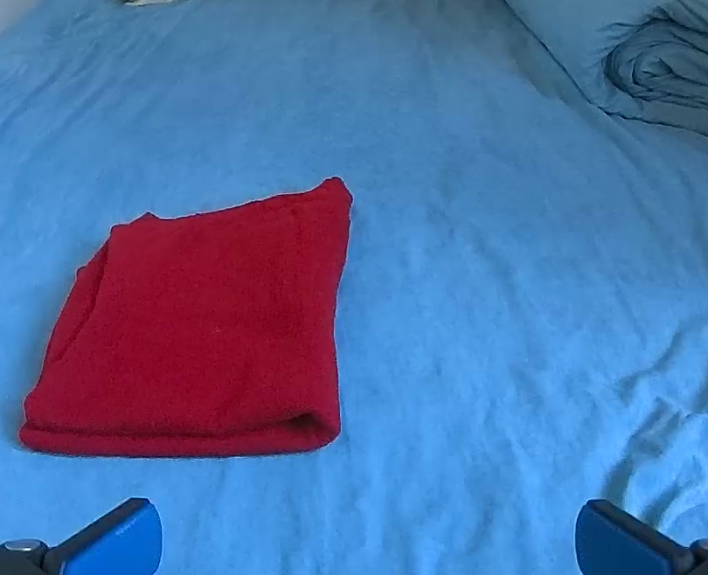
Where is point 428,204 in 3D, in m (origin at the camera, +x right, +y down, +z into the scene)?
(0.076, -0.086, 0.663)

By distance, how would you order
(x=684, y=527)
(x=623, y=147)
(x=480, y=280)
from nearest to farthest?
1. (x=684, y=527)
2. (x=480, y=280)
3. (x=623, y=147)

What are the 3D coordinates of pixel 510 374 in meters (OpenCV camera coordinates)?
(0.115, 0.062, 0.464)

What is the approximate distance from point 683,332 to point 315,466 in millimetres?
318

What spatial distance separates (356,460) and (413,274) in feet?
0.681

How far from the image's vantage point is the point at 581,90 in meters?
0.842

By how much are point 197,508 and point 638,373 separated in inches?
13.00

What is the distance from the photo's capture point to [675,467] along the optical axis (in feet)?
1.250

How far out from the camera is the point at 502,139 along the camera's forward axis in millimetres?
781

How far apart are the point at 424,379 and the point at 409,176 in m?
0.315

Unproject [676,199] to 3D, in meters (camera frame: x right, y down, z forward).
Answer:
(0.356, -0.106, 0.658)

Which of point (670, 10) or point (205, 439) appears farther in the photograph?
point (670, 10)

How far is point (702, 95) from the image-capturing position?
0.751 m

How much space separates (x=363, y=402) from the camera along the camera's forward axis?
0.448 meters

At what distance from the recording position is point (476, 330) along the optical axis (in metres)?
0.505

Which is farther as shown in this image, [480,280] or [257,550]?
[480,280]

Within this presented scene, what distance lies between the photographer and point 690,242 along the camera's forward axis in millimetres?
590

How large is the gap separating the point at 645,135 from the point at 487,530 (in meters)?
0.615

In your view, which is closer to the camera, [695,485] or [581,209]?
[695,485]

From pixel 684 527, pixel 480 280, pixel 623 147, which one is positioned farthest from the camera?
pixel 623 147

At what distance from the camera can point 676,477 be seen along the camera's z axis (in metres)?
0.374

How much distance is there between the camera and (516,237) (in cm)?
60.9

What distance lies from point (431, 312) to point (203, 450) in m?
0.215
